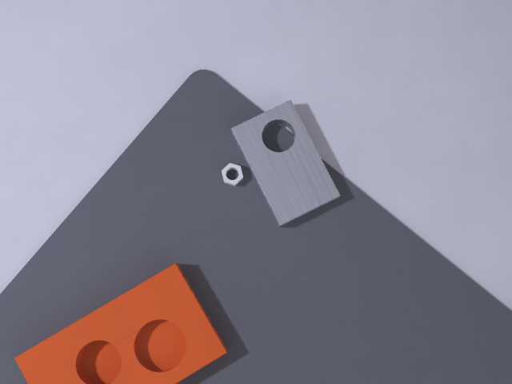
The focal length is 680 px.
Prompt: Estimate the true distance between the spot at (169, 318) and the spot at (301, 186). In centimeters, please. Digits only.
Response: 11.8

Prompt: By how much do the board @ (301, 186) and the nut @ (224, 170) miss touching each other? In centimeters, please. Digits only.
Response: 0.5

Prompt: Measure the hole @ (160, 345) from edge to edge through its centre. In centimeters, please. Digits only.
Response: 3.2

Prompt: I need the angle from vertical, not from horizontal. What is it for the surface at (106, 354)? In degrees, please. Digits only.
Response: 90

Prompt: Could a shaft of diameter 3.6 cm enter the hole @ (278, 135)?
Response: no

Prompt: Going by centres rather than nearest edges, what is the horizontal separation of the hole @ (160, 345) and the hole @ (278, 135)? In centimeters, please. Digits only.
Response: 15.2

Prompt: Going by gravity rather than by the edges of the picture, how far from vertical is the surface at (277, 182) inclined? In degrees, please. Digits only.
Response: 90

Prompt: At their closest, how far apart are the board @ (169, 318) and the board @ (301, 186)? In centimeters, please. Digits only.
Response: 6.9

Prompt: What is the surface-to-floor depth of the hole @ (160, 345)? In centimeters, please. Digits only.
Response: 0.9

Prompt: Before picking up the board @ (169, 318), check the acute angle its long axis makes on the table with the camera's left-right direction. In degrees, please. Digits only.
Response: 31

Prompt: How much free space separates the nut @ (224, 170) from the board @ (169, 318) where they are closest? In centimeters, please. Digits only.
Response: 6.1

